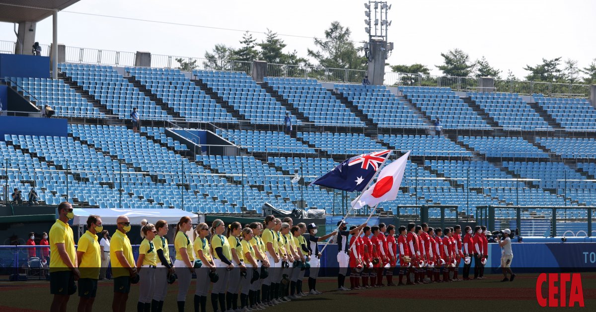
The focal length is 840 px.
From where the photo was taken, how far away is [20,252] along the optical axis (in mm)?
21594

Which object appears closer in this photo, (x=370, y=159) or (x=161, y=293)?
(x=161, y=293)

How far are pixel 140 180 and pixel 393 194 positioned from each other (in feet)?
41.3

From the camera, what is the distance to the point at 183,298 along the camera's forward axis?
1227 centimetres

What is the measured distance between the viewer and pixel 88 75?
43.4 m

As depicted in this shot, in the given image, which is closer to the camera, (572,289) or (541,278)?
(572,289)

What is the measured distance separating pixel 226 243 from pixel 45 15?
31.1 meters

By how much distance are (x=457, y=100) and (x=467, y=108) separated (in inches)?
53.1

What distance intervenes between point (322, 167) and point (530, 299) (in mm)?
21808

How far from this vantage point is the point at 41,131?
3572 centimetres

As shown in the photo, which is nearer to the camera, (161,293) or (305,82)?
(161,293)

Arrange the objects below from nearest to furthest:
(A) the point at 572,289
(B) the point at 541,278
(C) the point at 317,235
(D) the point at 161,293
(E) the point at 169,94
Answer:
(D) the point at 161,293, (A) the point at 572,289, (B) the point at 541,278, (C) the point at 317,235, (E) the point at 169,94

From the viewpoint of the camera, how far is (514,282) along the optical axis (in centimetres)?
2133

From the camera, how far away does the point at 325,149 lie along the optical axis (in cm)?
4084

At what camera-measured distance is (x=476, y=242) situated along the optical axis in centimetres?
2305

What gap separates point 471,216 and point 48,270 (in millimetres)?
16402

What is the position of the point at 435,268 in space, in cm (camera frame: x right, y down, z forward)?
(365, 299, 2230)

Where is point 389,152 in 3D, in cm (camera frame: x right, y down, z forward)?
(222, -8, 2042)

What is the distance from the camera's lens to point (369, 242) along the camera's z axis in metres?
20.1

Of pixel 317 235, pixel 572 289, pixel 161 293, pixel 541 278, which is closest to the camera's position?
pixel 161 293

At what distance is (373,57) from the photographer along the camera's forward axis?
5284 centimetres

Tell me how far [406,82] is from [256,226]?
158ft

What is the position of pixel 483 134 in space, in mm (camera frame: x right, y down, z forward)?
(10509, -1199, 47625)
